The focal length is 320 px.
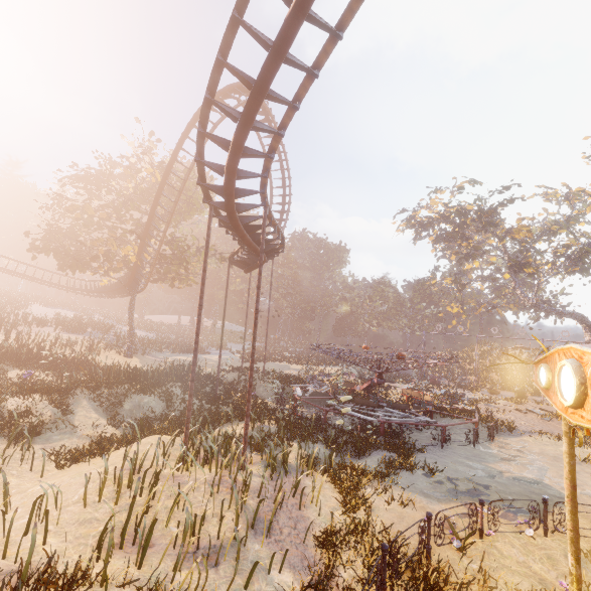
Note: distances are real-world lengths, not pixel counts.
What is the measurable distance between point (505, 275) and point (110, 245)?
45564mm

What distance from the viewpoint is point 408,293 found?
249 feet

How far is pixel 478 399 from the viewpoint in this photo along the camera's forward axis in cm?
2873

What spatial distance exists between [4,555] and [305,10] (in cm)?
1163

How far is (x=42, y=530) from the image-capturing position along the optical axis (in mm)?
6747

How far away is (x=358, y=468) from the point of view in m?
12.0

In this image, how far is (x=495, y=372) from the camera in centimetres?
4111

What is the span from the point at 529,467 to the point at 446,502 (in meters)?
6.39

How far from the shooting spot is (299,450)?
14.3m

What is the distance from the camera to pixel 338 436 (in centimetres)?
1597

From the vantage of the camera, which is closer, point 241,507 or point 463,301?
point 241,507

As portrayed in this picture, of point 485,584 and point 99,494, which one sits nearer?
point 485,584

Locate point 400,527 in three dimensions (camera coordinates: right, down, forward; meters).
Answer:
(2.87, 6.38, 9.12)

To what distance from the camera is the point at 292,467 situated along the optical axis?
1246 centimetres

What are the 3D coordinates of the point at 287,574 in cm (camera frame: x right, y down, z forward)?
(-18, 585, 692)

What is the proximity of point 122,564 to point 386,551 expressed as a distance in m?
5.05

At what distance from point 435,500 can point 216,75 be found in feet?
46.4

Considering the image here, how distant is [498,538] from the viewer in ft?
29.3

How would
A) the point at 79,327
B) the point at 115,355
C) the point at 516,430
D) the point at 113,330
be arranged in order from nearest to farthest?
the point at 516,430 → the point at 115,355 → the point at 79,327 → the point at 113,330

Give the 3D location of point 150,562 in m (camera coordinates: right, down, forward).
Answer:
(-2.77, 5.07, 6.20)

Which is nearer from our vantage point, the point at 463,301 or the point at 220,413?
the point at 220,413

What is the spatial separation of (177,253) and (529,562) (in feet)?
94.3

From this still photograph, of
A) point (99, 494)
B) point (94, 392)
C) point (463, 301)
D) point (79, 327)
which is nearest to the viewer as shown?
point (99, 494)
